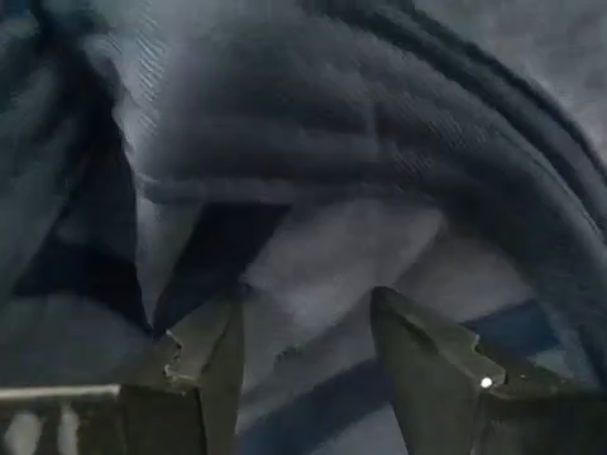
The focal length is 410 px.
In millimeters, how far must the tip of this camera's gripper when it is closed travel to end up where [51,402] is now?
81

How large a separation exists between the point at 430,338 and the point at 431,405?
1.2cm

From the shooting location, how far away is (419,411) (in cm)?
8.1

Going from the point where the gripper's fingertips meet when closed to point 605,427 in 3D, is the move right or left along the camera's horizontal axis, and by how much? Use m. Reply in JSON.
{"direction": "right", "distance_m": 0.028}

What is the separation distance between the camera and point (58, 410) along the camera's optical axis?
1.31 inches

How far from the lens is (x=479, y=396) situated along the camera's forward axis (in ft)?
0.20

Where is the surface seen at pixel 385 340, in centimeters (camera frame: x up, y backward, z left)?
(-2.7, -9.8, -1.9)

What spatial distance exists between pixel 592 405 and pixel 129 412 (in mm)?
47

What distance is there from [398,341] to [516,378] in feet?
0.09

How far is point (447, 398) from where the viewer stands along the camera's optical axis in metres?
0.07

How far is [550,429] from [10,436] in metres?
0.06

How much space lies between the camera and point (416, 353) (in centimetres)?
8.2

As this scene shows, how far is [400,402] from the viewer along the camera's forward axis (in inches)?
3.53

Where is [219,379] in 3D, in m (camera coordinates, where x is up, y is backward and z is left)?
(-0.027, -0.071, 0.015)

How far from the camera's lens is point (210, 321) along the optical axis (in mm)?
79

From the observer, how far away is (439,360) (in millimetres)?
73

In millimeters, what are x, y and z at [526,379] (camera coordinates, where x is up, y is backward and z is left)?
(-23, -63, -33)

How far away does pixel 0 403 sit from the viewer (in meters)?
0.03
